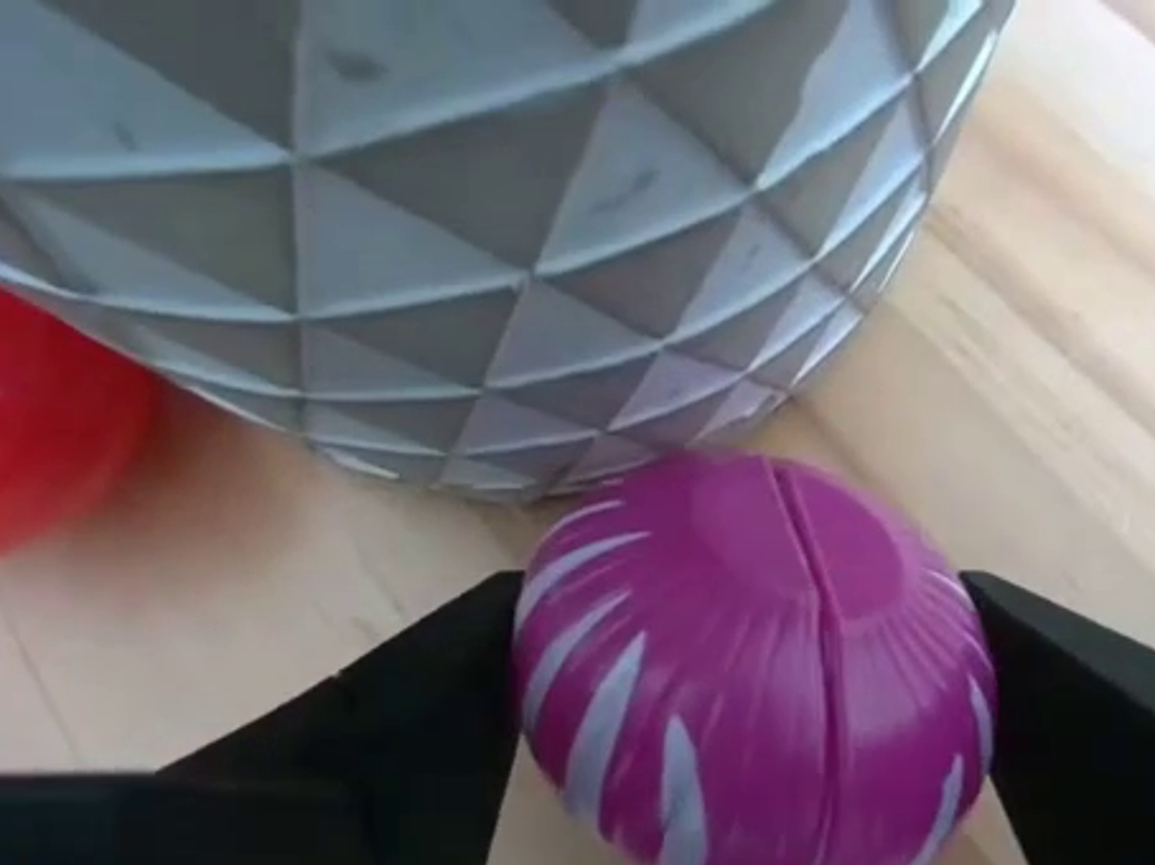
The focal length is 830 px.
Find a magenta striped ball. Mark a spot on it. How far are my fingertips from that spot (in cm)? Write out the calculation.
Where the fingertips would meet: pixel (757, 609), depth ≈ 10.9 cm
Magenta striped ball: pixel (754, 678), depth ≈ 7.8 cm
Ahead = object depth - fingertip depth = 7.8 - 10.9 = -3.1 cm
Right of the fingertips ≈ -0.3 cm
Down from the fingertips ≈ 0.1 cm
Total distance = √(ahead² + right² + down²) = √((-3.1)² + (-0.3)² + 0.1²) = 3.1 cm
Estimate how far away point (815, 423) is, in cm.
13.0
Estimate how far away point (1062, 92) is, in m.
0.15
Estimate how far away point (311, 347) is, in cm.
6.6
